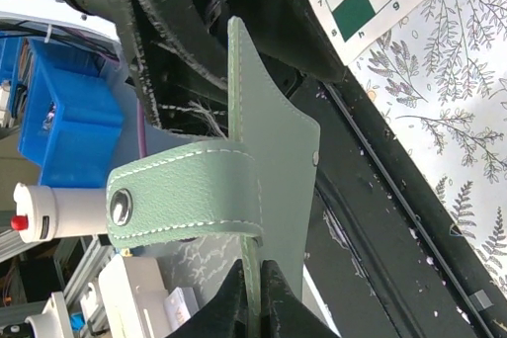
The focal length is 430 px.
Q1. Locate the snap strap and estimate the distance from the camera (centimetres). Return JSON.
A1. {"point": [182, 194], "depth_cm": 9.8}

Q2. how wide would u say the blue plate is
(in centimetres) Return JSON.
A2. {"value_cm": null}

